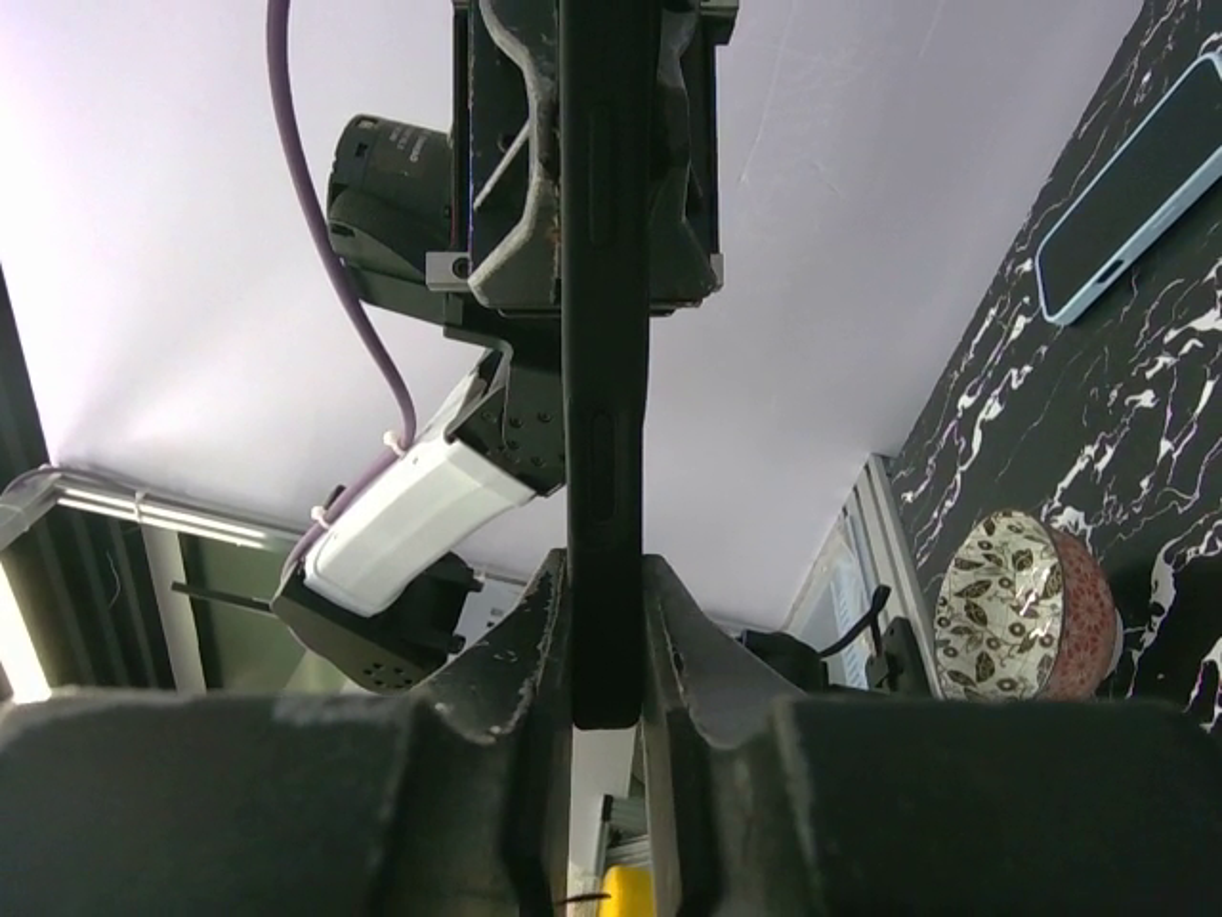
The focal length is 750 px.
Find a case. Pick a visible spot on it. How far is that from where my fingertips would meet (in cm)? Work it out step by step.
Where the fingertips would meet: at (609, 564), depth ≈ 14.9 cm
Case: at (606, 287), depth ≈ 11.0 cm
Forward = object depth - fingertip depth = 11.0 - 14.9 = -3.9 cm
Right of the fingertips ≈ 0.0 cm
Down from the fingertips ≈ -4.6 cm
Total distance = √(forward² + right² + down²) = √((-3.9)² + 0.0² + (-4.6)²) = 6.0 cm
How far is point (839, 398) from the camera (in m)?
0.74
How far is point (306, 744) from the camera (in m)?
0.03
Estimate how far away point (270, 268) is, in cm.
71.2
